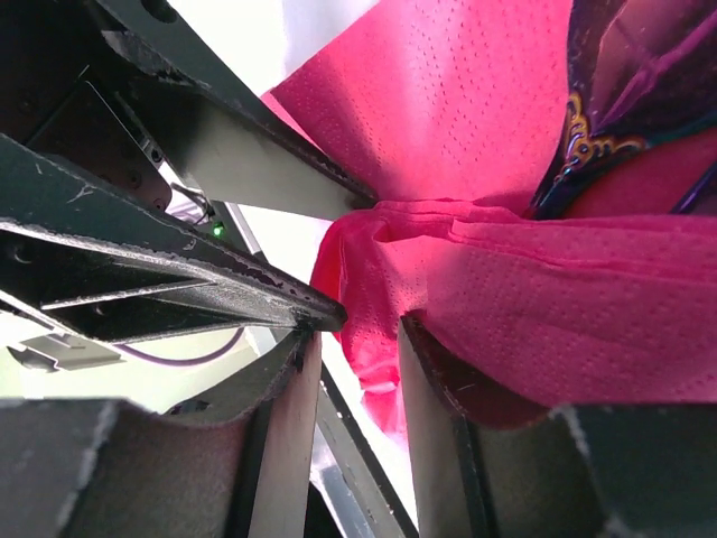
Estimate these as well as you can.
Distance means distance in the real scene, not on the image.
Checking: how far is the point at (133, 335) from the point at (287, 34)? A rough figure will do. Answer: roughly 12 cm
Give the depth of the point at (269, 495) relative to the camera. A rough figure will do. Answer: roughly 7 cm
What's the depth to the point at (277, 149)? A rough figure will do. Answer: roughly 12 cm
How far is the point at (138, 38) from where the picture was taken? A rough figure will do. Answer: roughly 11 cm
